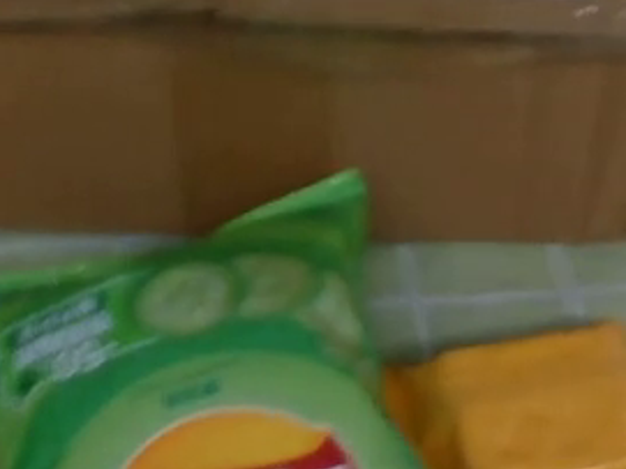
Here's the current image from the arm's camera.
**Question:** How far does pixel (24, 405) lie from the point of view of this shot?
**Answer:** Approx. 14.5 inches

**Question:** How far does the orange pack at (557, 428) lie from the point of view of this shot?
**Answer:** Approx. 15.4 inches

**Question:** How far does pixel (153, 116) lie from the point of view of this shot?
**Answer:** Approx. 17.0 inches

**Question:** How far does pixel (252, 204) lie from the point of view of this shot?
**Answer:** Approx. 18.2 inches

